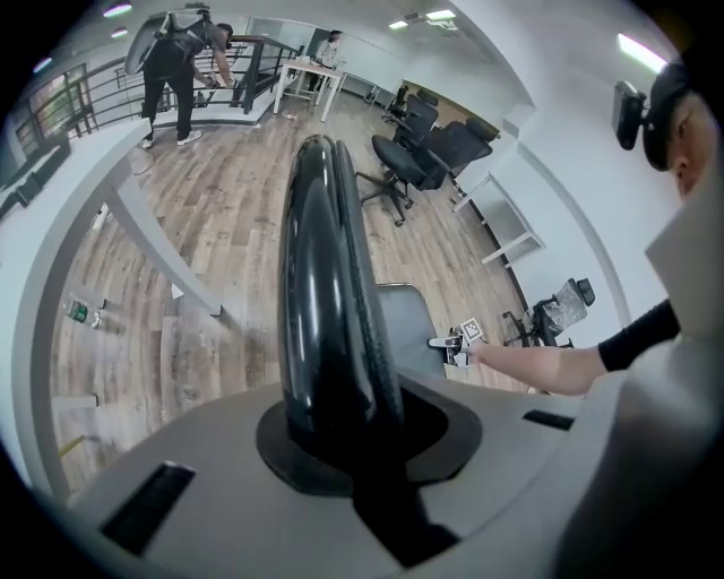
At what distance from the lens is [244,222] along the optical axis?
865 millimetres

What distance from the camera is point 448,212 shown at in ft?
7.05

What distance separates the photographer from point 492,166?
2247mm

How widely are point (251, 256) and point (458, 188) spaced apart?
372.6cm

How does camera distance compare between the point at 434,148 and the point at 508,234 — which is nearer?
the point at 434,148

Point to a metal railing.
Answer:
(68, 103)

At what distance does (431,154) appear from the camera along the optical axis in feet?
2.89

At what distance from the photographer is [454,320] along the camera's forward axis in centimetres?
127.7

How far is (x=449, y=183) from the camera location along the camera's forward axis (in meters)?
2.89

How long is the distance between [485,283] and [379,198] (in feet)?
5.10

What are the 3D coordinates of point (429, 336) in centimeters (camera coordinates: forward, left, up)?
(58.5, -24.0, -18.6)

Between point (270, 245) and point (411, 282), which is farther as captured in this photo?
point (411, 282)

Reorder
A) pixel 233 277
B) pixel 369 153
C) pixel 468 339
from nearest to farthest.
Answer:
pixel 468 339 → pixel 233 277 → pixel 369 153

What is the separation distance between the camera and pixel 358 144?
1958 mm

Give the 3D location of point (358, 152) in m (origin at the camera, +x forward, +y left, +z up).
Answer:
(1.830, 0.070, 1.688)

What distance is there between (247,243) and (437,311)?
4.428 feet

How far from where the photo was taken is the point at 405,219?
1.45 m

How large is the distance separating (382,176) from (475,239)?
61.86 inches
